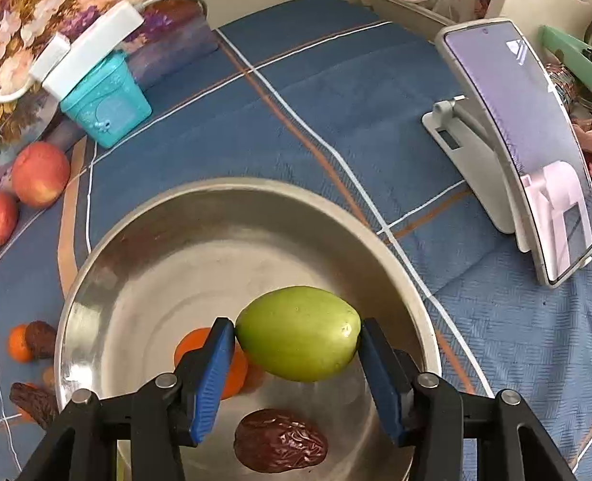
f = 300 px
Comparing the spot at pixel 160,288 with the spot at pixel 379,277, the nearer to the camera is the spot at pixel 379,277.
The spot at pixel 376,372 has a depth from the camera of 3 inches.
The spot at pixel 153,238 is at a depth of 7 inches.
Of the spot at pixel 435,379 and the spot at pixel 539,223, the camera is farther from the spot at pixel 539,223.
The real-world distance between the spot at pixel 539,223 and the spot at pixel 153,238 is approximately 9 inches.
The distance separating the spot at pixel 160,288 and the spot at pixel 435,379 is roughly 7 inches.
